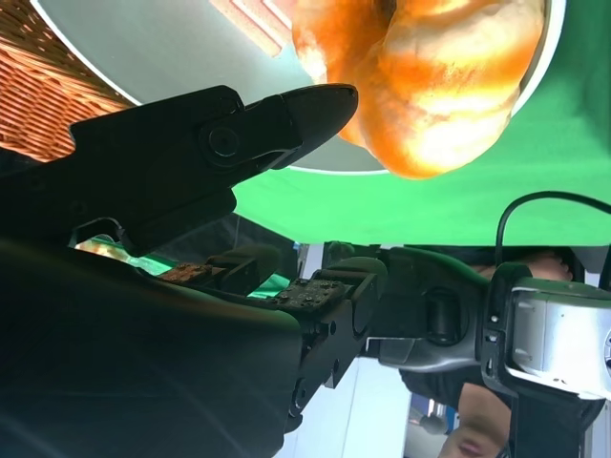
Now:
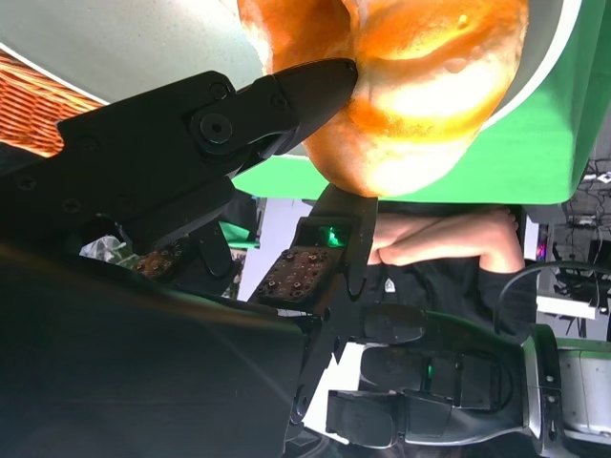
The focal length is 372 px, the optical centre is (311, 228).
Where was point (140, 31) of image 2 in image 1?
[203, 67]
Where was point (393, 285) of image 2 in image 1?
hidden
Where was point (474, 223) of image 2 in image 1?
hidden
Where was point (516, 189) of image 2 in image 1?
[561, 228]
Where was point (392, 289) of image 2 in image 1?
hidden
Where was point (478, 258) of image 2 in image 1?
hidden
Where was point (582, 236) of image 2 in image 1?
out of view
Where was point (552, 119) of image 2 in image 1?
[590, 148]
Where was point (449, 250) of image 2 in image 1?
hidden
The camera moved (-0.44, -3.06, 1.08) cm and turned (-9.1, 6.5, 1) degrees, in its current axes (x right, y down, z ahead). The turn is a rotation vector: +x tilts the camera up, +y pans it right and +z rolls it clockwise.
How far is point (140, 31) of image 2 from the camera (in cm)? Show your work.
Match in image 1: (203, 67)
Lens distortion: small
With the camera's turn undone = (203, 67) rotated by (9.1, -6.5, -1) degrees = (139, -16)
Disparity in y = -16 - 31 = -47 px
Pixels from centre = -16 - 228 = -244 px
Depth = (focal length * move down - pixels from centre * move ahead) / disparity = (372 * (-3.06) - (-244) * 1.08) / (-47) = (-1138.32 - (-263.52)) / (-47) = -874.8 / (-47) = 18.6 cm
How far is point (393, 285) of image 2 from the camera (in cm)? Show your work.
Match in image 1: hidden, so can't triangulate
Estimated depth ≈ 93.5 cm
